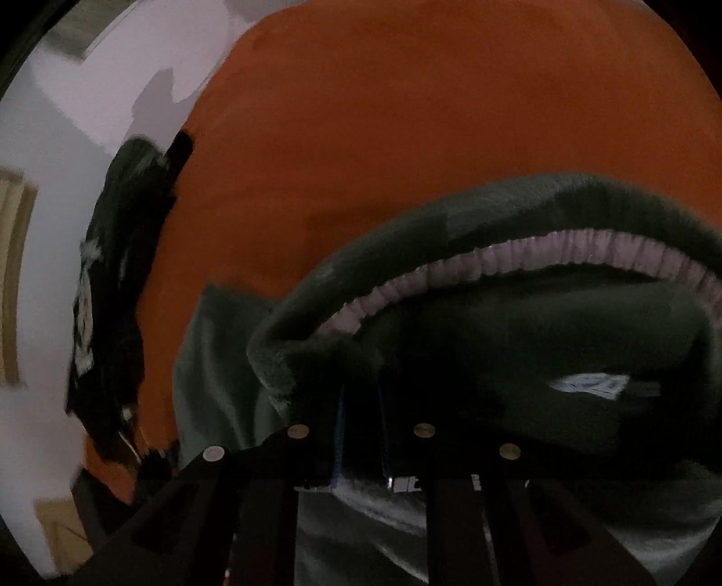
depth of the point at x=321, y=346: 11.7cm
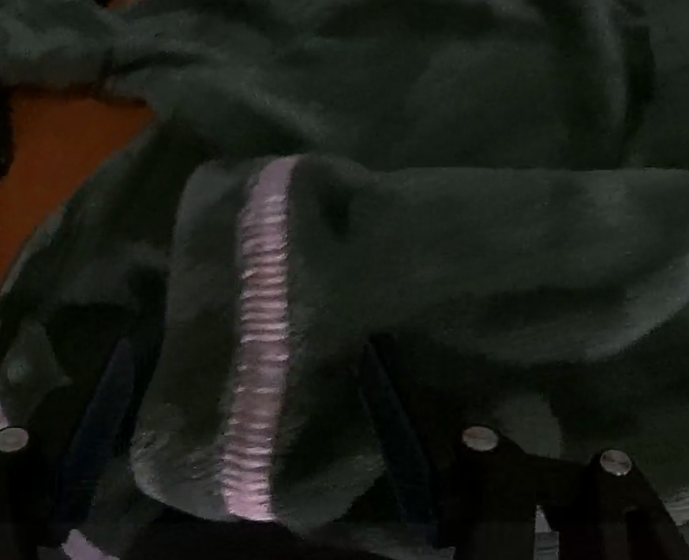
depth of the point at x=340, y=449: 13.8cm
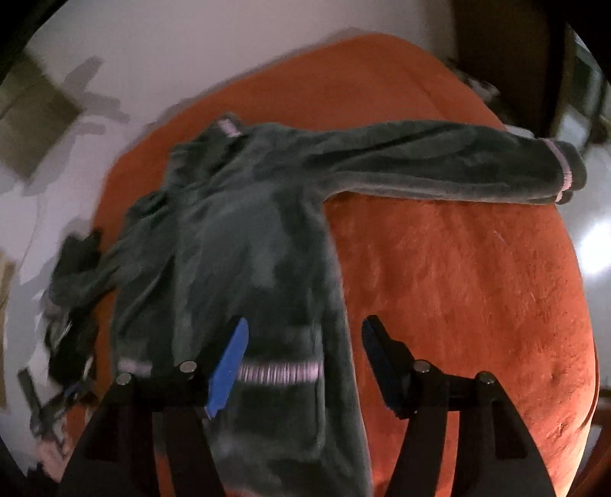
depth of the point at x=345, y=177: 28.9cm
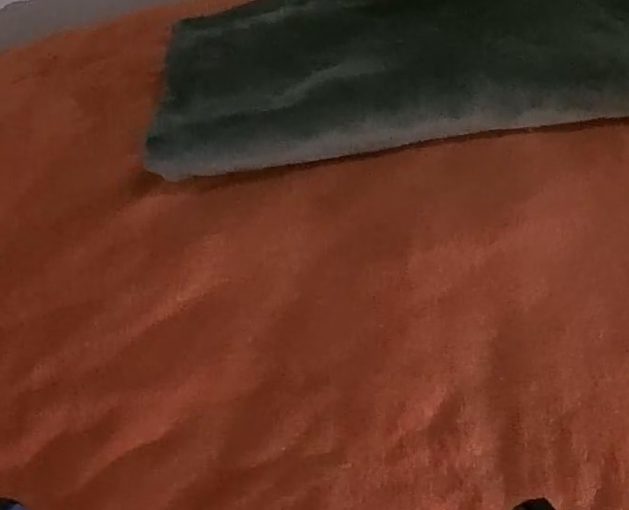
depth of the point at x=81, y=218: 46.1cm
